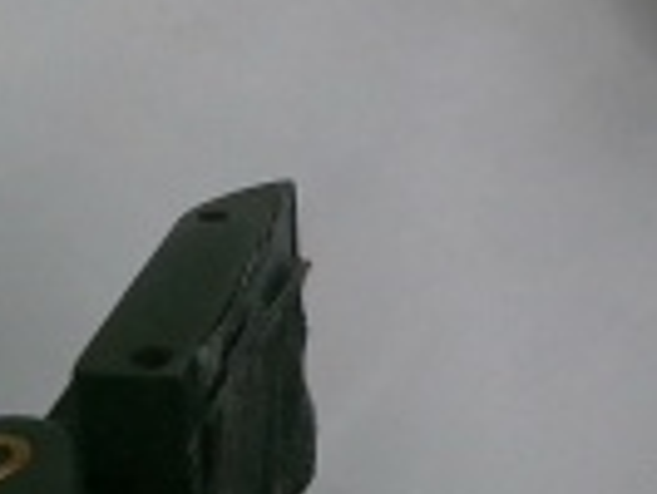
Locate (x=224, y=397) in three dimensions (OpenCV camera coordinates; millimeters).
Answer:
(-7, 11, 80)

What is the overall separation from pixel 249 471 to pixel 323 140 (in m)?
0.109

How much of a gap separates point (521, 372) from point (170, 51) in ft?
0.268

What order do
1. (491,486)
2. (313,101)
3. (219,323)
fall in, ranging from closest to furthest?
(219,323), (491,486), (313,101)

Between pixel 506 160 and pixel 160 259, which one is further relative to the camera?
pixel 506 160

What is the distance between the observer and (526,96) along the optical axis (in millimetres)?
204

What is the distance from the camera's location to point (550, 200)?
0.635ft

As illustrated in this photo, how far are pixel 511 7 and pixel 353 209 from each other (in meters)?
0.062

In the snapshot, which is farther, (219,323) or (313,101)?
(313,101)

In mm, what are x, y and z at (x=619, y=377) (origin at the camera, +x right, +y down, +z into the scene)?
(50, 22, 179)

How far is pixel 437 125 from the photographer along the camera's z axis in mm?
196

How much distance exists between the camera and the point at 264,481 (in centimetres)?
9.0

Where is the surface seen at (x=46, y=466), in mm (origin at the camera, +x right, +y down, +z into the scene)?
(-18, 14, 72)

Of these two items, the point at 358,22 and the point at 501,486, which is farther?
the point at 358,22

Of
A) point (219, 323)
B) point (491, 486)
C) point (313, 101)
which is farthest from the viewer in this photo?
point (313, 101)

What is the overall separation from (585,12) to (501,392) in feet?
0.294

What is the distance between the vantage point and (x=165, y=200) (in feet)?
0.578

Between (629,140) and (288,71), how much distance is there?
0.067 meters

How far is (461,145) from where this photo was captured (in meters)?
0.195

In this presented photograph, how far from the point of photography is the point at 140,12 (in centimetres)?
19.3

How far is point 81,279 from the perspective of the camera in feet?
0.547

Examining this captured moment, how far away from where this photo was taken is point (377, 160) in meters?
0.189
